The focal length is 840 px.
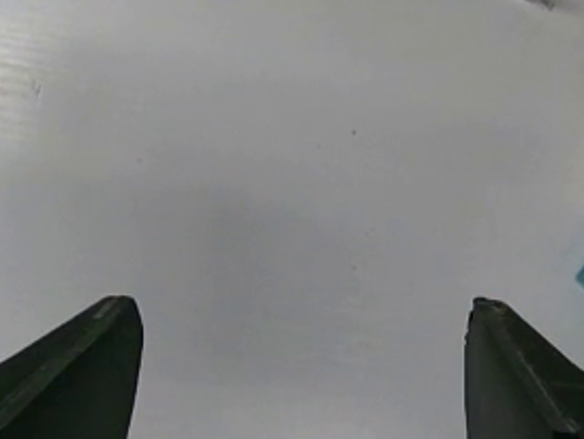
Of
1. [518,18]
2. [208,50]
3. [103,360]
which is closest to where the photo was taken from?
[103,360]

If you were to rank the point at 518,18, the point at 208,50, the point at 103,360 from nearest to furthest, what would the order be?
the point at 103,360, the point at 208,50, the point at 518,18

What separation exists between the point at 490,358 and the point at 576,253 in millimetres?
317

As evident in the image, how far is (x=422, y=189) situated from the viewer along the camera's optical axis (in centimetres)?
38.3

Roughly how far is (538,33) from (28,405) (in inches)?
13.59

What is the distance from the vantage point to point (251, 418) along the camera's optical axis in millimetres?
375

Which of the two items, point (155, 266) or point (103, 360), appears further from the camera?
point (155, 266)

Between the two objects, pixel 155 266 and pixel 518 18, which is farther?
pixel 518 18

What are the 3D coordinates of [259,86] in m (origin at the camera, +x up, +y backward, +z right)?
(0.056, -0.356, -0.013)

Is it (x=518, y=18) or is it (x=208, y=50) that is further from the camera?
(x=518, y=18)

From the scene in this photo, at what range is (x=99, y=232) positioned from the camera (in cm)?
34.6

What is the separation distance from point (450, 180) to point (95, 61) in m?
0.165

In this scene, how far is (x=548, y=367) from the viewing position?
10.8 centimetres

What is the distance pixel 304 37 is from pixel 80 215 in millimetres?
120

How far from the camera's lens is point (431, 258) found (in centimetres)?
38.9

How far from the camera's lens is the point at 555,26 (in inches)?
15.43

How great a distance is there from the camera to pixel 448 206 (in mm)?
388

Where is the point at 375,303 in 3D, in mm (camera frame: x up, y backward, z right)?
(-38, -384, 38)

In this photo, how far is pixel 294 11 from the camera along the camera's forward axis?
14.03 inches

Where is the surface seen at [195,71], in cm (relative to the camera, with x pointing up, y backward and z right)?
(6.1, -34.8, -3.9)

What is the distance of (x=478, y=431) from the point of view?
12.5 cm

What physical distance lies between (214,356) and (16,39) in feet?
0.503

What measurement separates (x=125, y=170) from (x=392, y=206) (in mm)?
120
